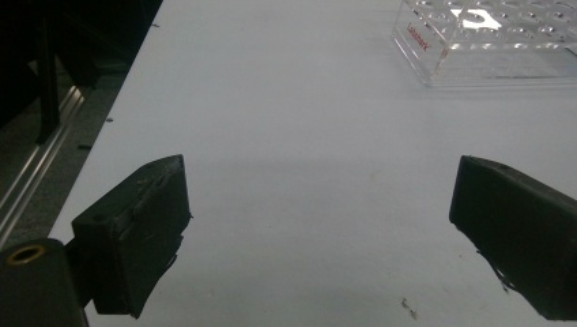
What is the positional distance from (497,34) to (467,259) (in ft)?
0.523

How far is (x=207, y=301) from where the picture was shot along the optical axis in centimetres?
11.5

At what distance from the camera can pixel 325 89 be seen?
0.210 metres

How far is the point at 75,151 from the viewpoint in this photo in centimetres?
106.0

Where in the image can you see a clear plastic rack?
(486,41)

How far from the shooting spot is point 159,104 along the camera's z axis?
0.191 metres

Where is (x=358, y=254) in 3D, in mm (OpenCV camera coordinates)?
(31, 40, 131)

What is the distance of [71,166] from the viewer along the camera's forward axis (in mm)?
1018

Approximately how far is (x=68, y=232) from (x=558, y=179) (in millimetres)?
247

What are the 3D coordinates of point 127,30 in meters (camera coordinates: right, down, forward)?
(-0.668, -0.552, 1.216)

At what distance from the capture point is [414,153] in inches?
6.82

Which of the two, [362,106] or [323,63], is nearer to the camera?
[362,106]

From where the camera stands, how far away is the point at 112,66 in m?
1.277

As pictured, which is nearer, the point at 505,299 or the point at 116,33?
the point at 505,299

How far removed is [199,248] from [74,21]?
130.1 centimetres

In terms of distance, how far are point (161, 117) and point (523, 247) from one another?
0.182 meters

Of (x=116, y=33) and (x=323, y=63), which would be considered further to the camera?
(x=116, y=33)

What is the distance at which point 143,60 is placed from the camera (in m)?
0.225
